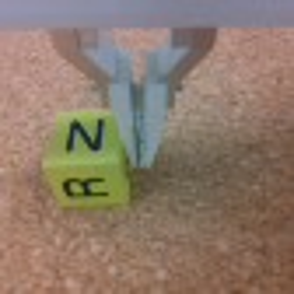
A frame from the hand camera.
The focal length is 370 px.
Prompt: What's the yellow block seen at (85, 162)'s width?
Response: Approx. 3.6 cm.

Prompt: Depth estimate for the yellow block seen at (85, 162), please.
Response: Approx. 17.1 cm.

